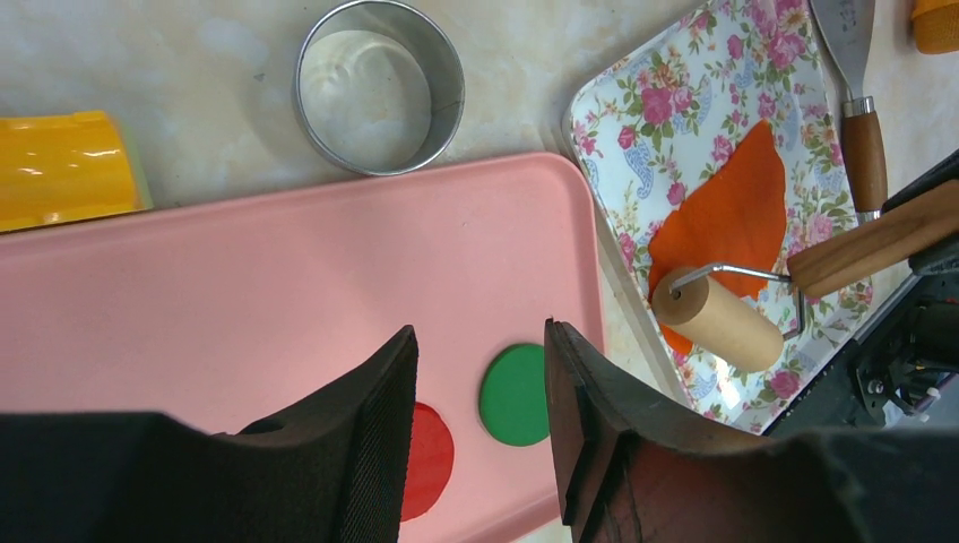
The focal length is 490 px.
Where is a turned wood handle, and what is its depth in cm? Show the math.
Location: (840, 260)
Edge pixels: (871, 221), (892, 264)
Apparent size = sqrt((892 - 871)**2 + (264 - 221)**2) = 48 px
True size ~ 2.5 cm
Depth = focal length * true size / apparent size = 490 * 2.5 / 48 = 25.5 cm
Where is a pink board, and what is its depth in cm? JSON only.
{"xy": [195, 311], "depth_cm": 20.8}
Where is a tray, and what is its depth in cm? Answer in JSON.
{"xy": [661, 118], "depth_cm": 30.4}
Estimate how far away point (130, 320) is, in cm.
19.8
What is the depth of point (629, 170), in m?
0.299
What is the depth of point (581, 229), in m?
0.286
